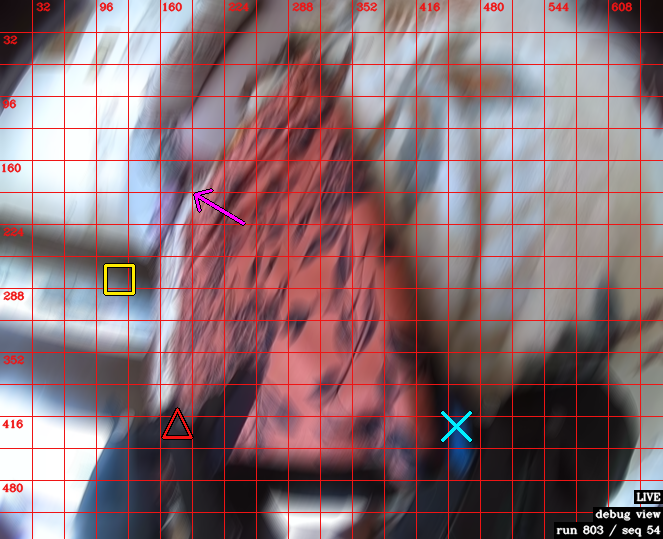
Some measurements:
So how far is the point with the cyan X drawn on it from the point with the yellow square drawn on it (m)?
1.577

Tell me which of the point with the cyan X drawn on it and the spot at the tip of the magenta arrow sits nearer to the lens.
point with the cyan X drawn on it

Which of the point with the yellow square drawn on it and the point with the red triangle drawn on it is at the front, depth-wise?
point with the red triangle drawn on it

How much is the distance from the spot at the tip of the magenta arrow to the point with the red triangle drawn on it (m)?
0.769

